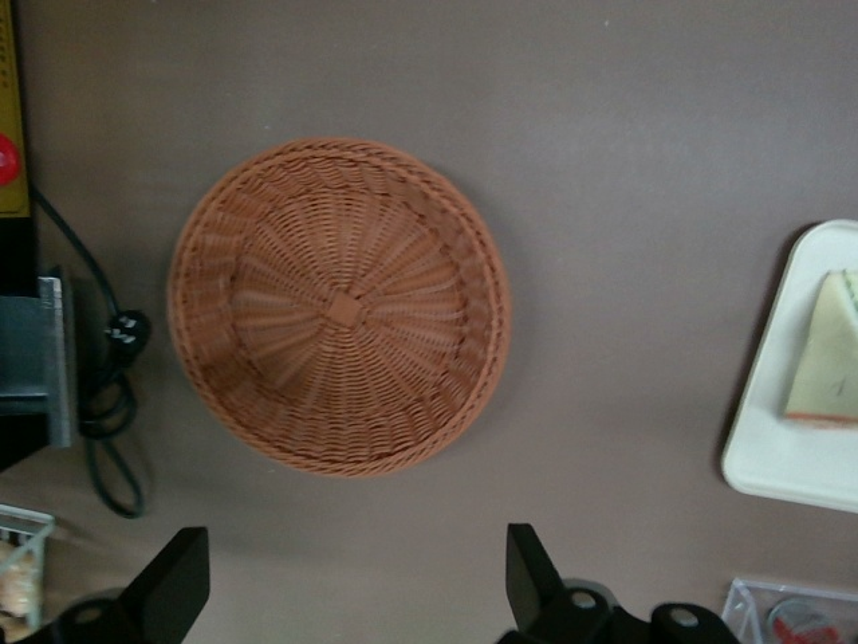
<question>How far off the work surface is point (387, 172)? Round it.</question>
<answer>It's 4 cm up.</answer>
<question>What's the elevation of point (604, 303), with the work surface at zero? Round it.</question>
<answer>It's 0 cm up.</answer>
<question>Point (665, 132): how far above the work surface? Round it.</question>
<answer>Its height is 0 cm.</answer>
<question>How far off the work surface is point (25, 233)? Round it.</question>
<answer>Its height is 3 cm.</answer>
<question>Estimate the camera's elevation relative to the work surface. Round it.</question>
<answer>The camera is at 48 cm.</answer>
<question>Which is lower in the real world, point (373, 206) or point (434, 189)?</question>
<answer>Point (373, 206) is lower.</answer>
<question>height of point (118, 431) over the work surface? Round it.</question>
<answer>It's 3 cm up.</answer>
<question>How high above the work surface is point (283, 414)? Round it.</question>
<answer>Its height is 3 cm.</answer>
